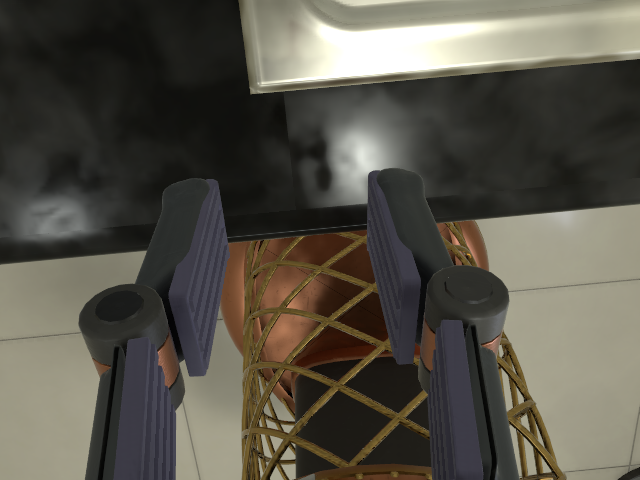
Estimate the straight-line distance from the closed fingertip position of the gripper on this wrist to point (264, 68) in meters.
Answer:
0.185

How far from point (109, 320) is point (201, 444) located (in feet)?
4.931

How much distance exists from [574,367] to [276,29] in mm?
1407

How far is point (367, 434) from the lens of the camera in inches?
36.22

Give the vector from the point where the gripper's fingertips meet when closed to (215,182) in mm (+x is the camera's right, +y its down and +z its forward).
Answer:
(-20, -16, 2)

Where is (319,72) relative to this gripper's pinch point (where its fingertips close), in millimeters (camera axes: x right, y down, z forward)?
(5, -91, 161)

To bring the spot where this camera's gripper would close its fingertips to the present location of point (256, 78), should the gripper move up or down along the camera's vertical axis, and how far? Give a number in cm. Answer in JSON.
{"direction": "up", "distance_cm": 8.8}

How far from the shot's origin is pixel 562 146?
1.059ft

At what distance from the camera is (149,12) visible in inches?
11.20

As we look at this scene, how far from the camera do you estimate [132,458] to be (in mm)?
78

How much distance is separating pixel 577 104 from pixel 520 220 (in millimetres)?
1005

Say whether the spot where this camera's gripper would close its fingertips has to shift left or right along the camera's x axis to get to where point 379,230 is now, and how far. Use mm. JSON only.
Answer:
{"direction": "right", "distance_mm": 19}

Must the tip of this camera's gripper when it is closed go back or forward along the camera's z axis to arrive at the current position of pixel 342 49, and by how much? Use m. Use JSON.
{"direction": "forward", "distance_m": 0.157}

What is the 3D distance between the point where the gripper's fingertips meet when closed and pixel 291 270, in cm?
93.4

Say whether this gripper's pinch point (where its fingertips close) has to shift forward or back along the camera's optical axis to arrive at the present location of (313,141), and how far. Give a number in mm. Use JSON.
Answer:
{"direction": "forward", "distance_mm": 178}

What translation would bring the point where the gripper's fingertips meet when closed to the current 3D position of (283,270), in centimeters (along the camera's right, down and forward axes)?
(-6.4, 5.7, 93.0)

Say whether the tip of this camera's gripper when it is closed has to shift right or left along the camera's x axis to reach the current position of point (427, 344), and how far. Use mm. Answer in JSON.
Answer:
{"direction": "right", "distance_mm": 26}

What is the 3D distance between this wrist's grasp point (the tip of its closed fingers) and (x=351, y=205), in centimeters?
19.7

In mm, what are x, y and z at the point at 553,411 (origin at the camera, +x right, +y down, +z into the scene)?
(626, 460, 1492)

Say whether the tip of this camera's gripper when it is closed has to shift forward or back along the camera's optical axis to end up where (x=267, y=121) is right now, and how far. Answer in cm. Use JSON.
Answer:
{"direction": "forward", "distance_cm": 17.3}
